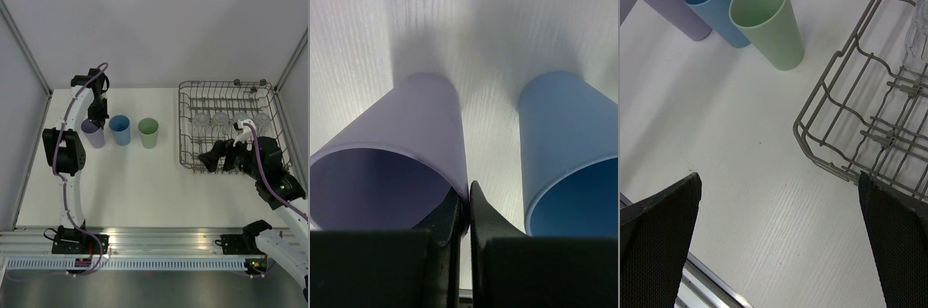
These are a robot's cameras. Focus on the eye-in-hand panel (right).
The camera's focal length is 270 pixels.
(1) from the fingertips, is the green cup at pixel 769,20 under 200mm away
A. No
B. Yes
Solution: A
